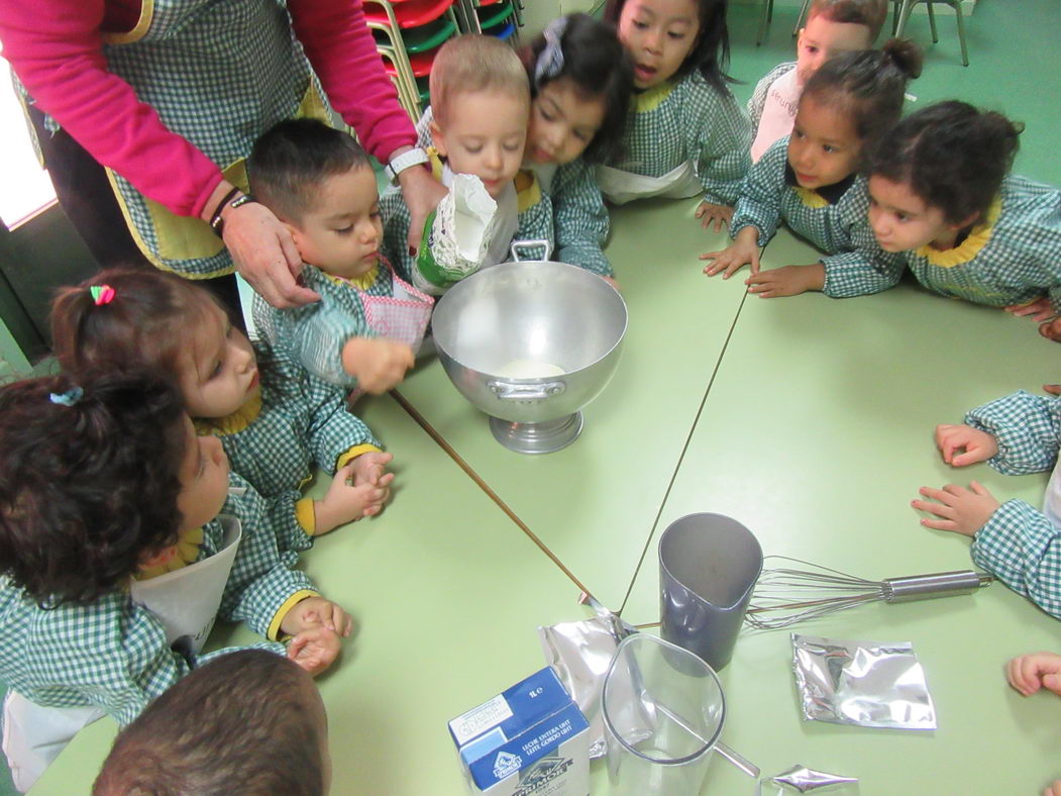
Width of the stainless steel mixing bowl please. Answer: 274 millimeters.
will need to grip the silver foil packet at <861, 683>, how wide is it Answer: 91 millimeters.
What's the range from the camera to the silver foil packet at <861, 683>? Answer: 915 millimeters.
